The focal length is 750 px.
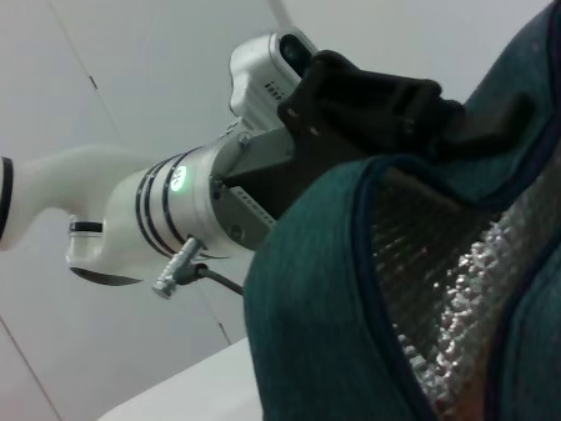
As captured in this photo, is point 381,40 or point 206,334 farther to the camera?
point 206,334

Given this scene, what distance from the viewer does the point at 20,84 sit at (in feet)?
4.58

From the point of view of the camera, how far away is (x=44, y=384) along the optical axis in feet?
4.79

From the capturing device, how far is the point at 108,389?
4.851ft

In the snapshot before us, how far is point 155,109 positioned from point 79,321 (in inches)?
17.20

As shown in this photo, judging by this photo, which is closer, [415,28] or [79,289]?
[415,28]

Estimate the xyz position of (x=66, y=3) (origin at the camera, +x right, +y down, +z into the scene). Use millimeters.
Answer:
(-389, -377, 1393)

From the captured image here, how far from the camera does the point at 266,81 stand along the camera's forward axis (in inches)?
12.50

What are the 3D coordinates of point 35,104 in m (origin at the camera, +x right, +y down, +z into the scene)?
(-0.453, -0.196, 1.404)

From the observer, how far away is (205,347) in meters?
1.50

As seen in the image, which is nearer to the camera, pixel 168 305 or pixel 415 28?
pixel 415 28

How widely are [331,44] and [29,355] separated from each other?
817mm

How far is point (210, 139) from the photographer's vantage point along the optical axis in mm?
1460

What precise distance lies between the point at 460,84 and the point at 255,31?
559mm

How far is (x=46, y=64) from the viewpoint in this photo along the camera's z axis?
1399mm

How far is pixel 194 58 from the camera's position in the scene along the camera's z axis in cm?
143.8

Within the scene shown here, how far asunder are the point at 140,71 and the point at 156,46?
2.18 inches

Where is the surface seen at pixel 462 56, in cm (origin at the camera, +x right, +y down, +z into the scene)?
(22.5, -19.0, 95.7)

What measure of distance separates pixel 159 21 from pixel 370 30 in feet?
1.48

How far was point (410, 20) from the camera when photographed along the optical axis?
1.04 meters

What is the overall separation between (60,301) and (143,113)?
0.40m
